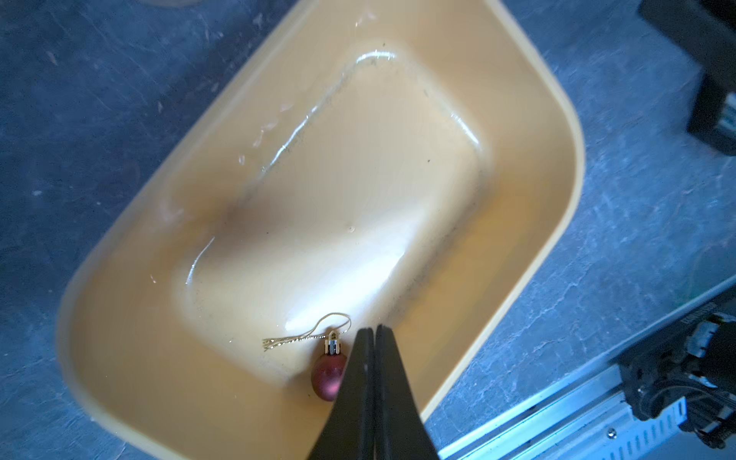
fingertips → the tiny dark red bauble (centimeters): 9
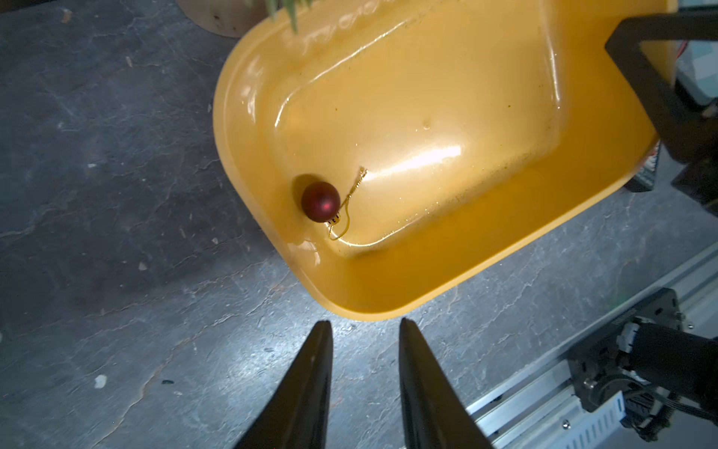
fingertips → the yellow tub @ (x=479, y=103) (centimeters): 19
